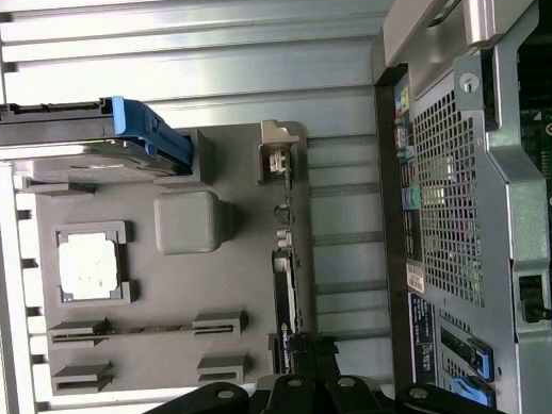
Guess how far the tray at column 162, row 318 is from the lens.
13.0 inches
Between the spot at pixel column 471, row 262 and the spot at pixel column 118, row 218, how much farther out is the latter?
5.0 inches
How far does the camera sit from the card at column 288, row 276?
10.1 inches
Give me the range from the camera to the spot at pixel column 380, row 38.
11.6 inches
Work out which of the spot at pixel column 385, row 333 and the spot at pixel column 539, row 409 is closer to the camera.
the spot at pixel column 539, row 409
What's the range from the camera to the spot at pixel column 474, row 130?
7.6 inches
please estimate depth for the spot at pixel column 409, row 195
11.9 inches
